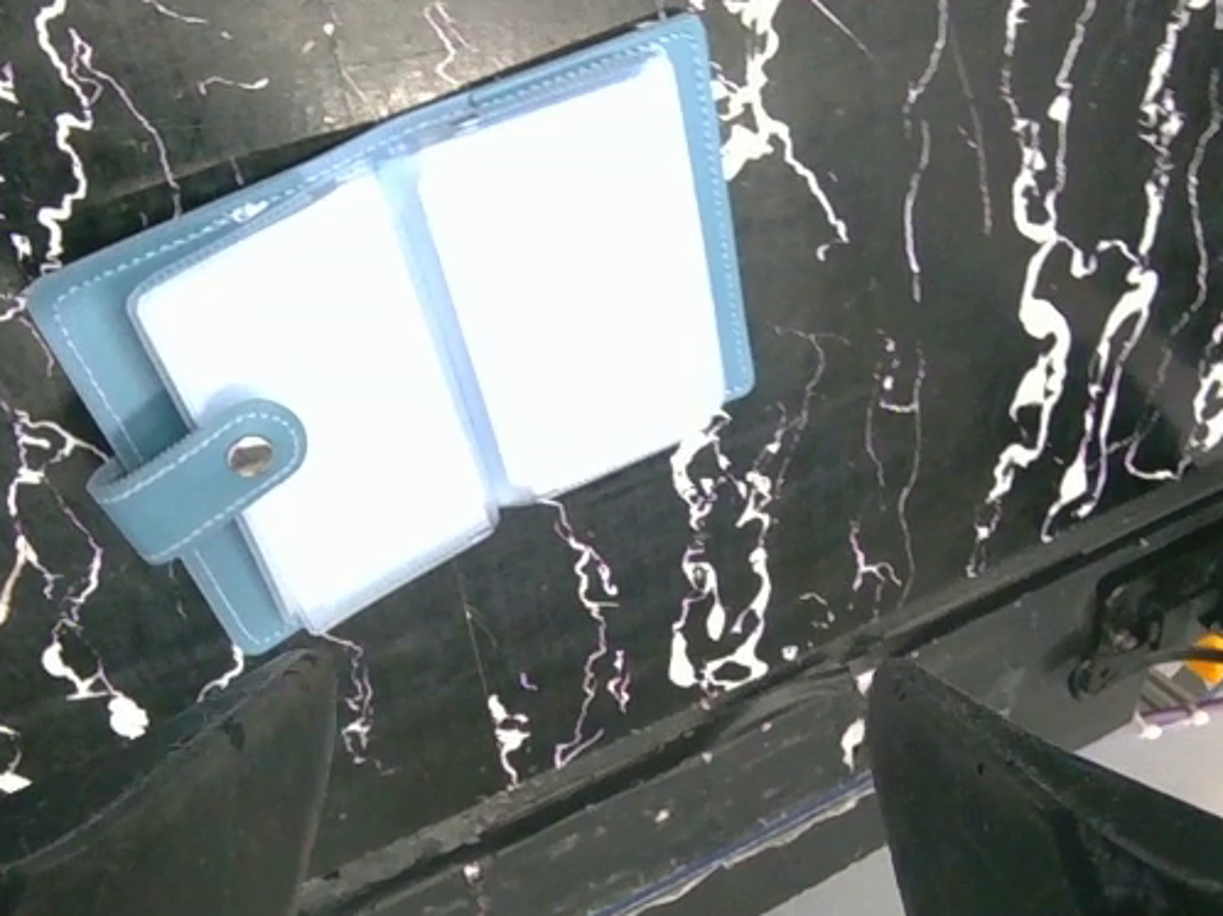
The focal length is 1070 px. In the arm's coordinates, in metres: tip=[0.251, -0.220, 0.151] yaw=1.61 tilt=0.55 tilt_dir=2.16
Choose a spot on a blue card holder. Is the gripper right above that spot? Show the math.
Blue card holder: at (403, 340)
Going straight down, the gripper lands at: (353, 356)
Error right in the picture ~ 0.013 m
Error up in the picture ~ 0.001 m
Picture right, in the arm's axes = (cos(yaw), sin(yaw)) = (cos(1.61), sin(1.61)) = (-0.039, 0.999)
Picture up, in the arm's axes = (-sin(yaw), cos(yaw)) = (-0.999, -0.039)
Move = error right * picture right + error up * picture up = 0.013 * (-0.039, 0.999) + 0.001 * (-0.999, -0.039) = (-0.002, 0.013) m
Goal = tip + move = (0.251, -0.220) + (-0.002, 0.013) = (0.249, -0.207) m
Distance to move = sqrt((-0.002)**2 + 0.013**2) = 0.013 m
Lined up (within 0.02 m)? 0.013 < 0.02, so yes
